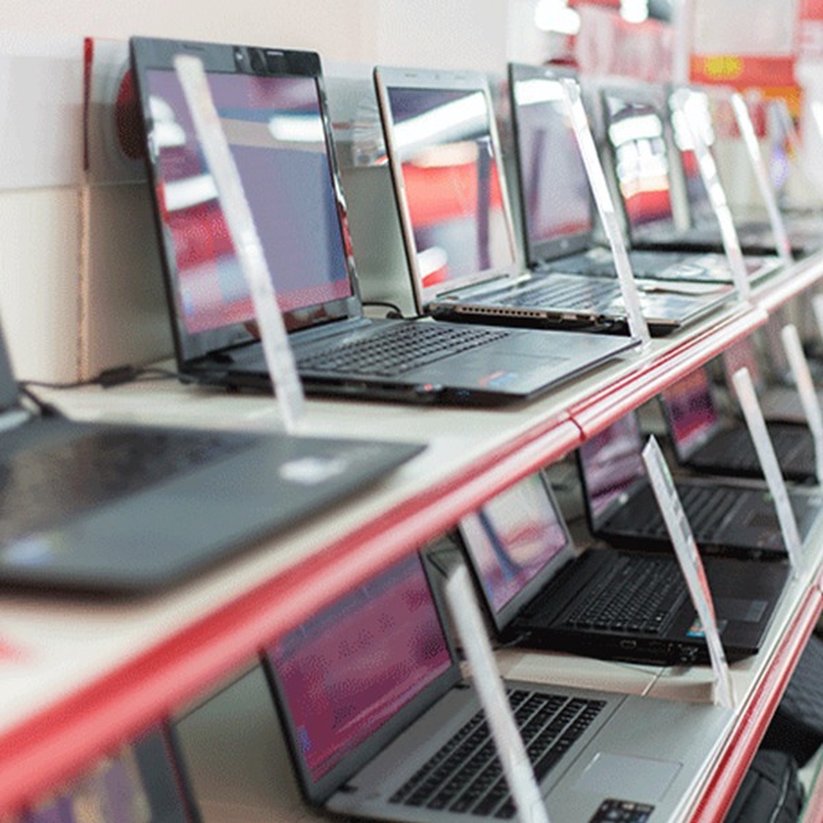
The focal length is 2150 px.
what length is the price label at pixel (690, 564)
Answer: 0.27 m
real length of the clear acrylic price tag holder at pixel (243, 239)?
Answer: 0.28 m
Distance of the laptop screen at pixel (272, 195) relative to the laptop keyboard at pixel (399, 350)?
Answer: 0.19 m
